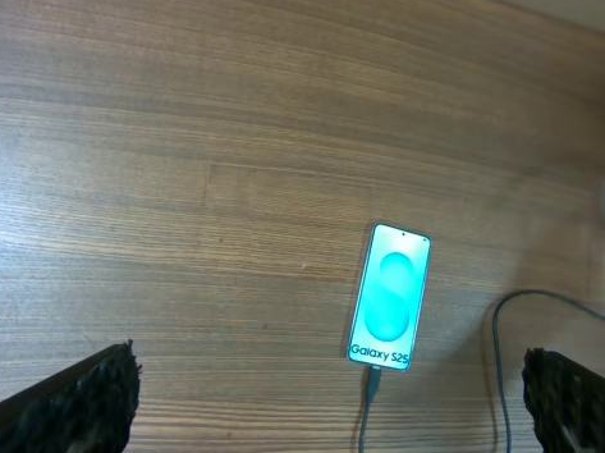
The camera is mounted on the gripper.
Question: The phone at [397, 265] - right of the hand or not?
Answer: yes

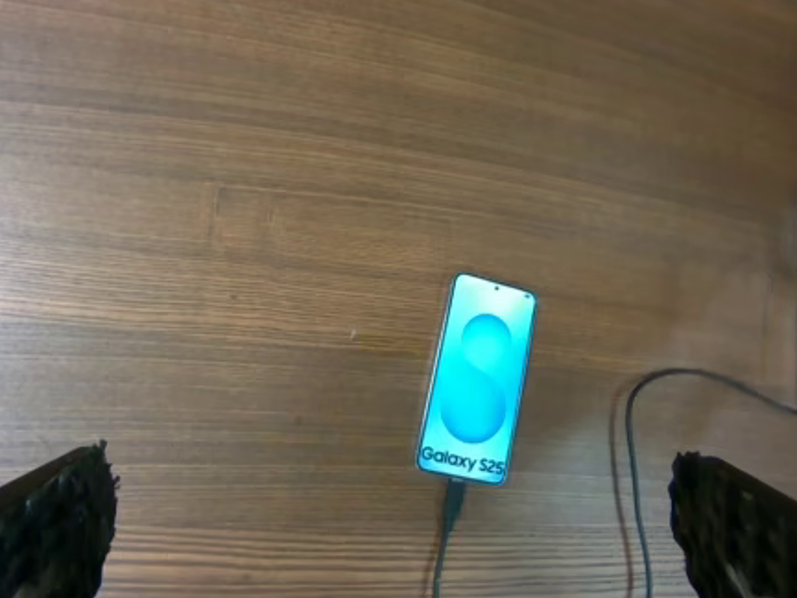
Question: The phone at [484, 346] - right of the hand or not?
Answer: yes

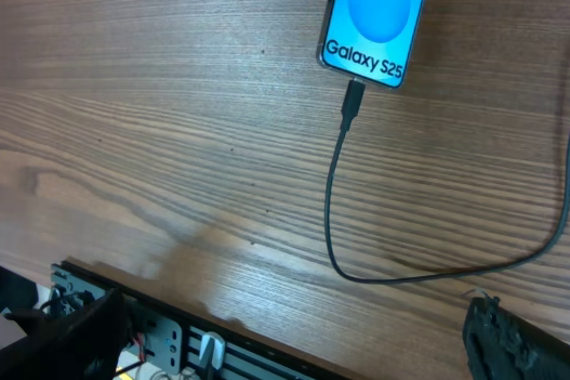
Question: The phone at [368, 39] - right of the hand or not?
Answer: yes

